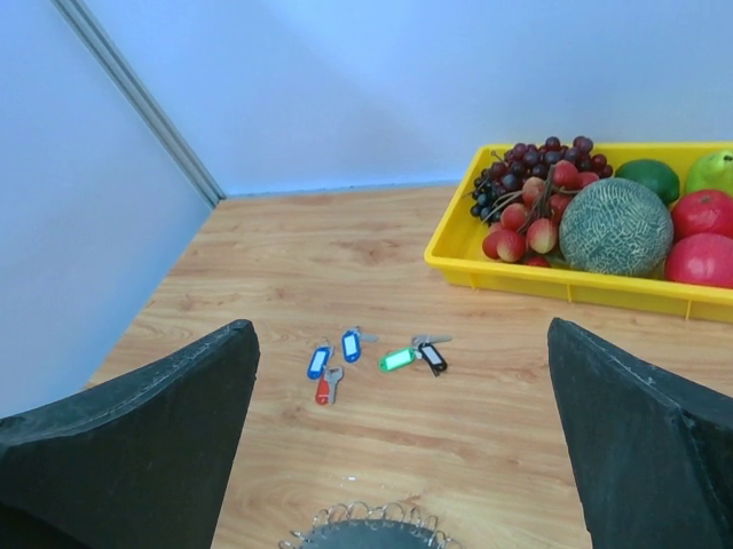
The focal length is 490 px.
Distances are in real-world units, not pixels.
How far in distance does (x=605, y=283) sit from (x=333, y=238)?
1.501 feet

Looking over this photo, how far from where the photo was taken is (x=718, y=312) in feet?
1.583

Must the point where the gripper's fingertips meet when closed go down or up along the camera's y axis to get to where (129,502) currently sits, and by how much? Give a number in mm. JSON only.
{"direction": "down", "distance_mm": 21}

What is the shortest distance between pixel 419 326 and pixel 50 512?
0.591 metres

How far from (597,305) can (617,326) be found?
0.119 feet

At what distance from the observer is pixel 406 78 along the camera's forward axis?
0.729m

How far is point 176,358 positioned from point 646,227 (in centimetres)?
50.5

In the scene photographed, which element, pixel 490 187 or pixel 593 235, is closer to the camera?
pixel 593 235

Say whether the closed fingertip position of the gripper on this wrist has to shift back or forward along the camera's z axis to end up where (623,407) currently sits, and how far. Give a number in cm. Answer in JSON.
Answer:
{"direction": "back", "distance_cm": 5.7}

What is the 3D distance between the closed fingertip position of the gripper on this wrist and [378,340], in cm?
51.3

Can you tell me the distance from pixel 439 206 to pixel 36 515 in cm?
75.8

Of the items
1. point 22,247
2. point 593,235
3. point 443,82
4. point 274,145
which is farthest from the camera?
point 274,145

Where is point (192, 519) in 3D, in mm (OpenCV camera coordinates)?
(-37, 52, 107)

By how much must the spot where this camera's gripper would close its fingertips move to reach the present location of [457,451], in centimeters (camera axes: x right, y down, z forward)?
(9.2, 17.1, 36.7)

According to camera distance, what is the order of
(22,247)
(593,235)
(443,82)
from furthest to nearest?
1. (22,247)
2. (443,82)
3. (593,235)

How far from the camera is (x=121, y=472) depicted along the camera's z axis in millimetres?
82

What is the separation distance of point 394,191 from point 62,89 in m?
0.569

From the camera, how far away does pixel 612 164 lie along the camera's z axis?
0.648 meters

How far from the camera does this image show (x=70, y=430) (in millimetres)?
71

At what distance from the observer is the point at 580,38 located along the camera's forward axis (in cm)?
59.7

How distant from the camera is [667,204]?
57.9 cm

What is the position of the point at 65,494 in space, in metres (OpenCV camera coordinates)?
(-0.040, 0.030, 0.069)

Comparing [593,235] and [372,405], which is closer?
[593,235]

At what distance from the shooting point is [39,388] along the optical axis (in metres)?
0.809

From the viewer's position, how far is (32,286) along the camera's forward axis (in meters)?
0.799

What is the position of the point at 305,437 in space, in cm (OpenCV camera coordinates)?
(-7.2, 19.6, 59.8)
